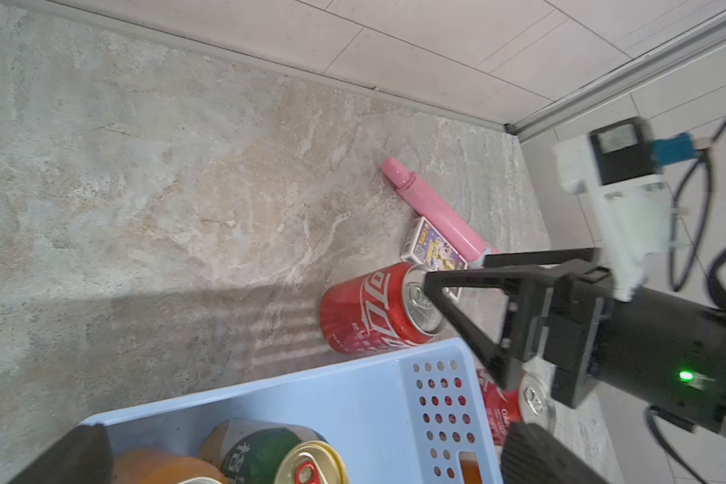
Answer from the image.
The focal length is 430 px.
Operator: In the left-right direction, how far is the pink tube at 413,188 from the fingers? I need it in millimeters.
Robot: 125mm right.
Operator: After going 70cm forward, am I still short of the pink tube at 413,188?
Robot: nope
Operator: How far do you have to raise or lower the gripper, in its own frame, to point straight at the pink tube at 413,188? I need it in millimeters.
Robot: 136mm down.
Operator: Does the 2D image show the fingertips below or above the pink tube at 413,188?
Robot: Below.
